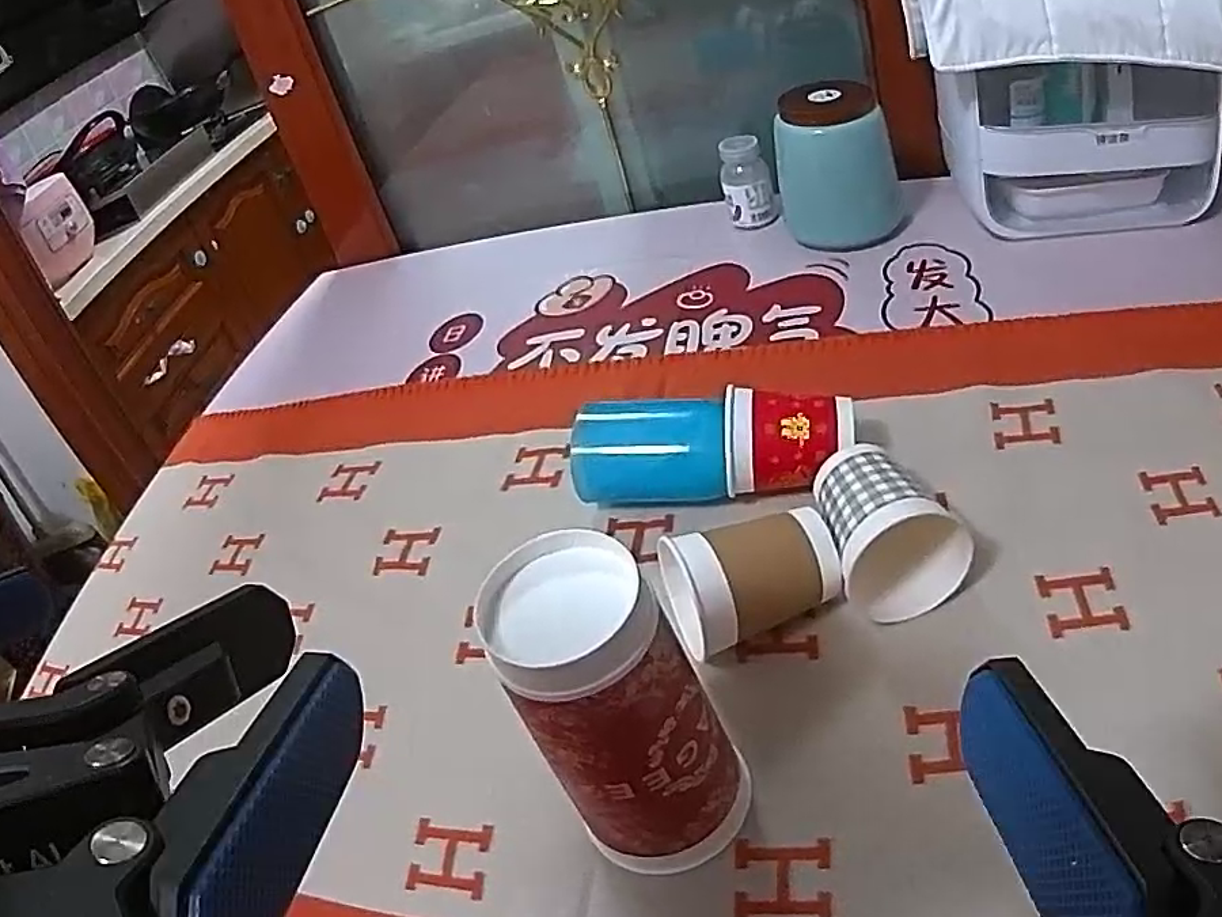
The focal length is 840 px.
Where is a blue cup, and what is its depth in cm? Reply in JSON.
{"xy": [646, 450], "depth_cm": 52.1}
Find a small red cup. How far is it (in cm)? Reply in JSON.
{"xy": [789, 435], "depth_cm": 49.8}
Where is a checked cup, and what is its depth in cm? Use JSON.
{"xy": [881, 523], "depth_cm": 41.0}
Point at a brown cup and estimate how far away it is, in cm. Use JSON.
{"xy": [750, 590], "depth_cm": 42.1}
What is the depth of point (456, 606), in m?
0.532
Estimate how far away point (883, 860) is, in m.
0.346
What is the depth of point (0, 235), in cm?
108.5
